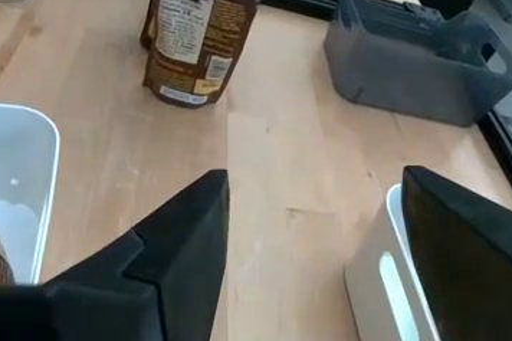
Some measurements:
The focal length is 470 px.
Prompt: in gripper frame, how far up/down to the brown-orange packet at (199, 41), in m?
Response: 0.026 down

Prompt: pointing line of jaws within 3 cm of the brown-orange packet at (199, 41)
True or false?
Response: False.

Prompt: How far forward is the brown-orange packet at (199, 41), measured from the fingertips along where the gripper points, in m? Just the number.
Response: 0.269

